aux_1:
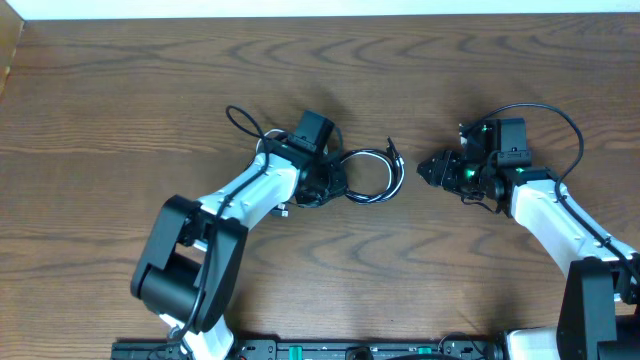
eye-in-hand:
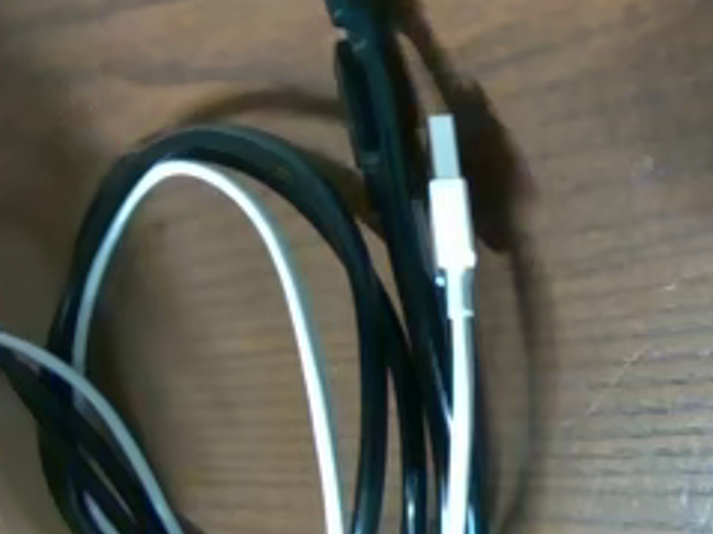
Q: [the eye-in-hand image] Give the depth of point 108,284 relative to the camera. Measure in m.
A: 0.255 m.
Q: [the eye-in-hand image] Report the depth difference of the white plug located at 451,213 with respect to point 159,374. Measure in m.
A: -0.082 m.
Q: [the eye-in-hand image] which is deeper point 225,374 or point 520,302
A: Point 225,374.
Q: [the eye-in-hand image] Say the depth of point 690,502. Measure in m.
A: 0.145 m.
